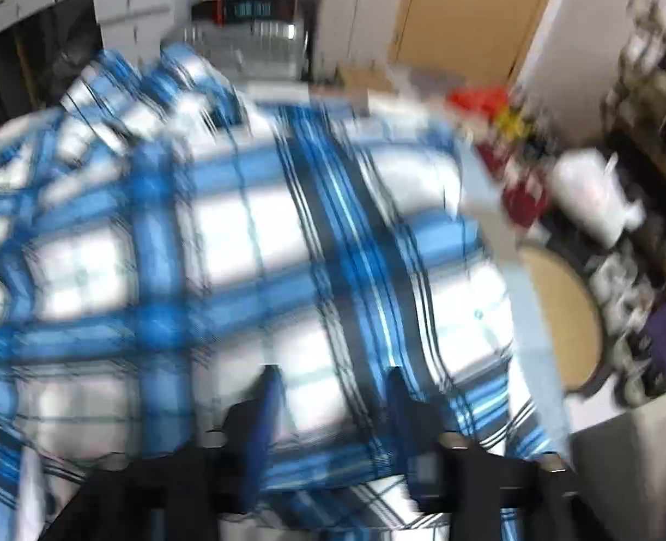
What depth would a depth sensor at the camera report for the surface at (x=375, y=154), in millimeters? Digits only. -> 169
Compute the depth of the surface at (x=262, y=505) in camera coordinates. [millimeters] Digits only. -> 103
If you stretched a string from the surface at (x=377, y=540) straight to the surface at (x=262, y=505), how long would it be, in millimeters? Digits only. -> 47
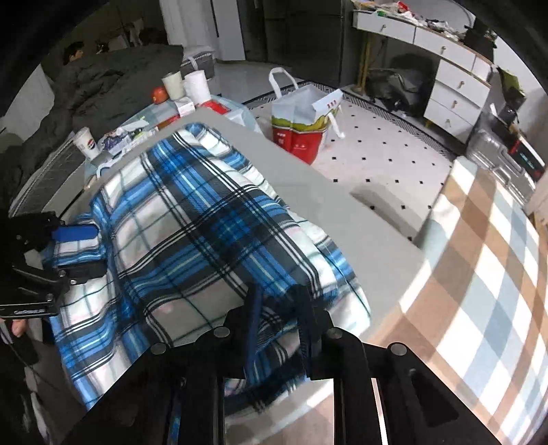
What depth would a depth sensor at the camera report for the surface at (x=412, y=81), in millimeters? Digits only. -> 832
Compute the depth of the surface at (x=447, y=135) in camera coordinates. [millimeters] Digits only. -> 903
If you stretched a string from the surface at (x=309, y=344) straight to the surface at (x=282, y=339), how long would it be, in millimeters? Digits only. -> 35
